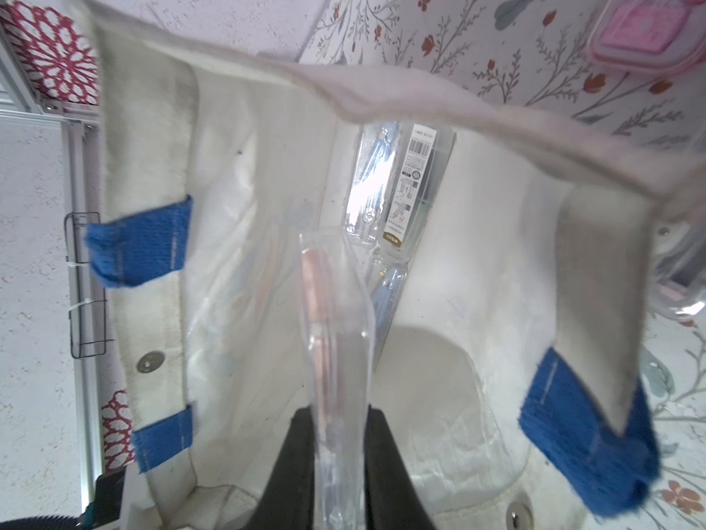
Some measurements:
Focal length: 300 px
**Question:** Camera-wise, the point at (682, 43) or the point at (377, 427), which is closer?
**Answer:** point at (377, 427)

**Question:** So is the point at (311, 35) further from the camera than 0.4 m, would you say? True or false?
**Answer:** True

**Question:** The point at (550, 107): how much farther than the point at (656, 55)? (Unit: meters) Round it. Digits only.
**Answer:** 0.05

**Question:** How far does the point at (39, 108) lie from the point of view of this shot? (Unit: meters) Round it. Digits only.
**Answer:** 0.51

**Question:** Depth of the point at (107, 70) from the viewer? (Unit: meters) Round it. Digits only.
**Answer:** 0.08

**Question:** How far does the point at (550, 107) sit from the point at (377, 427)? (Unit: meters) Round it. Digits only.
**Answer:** 0.23

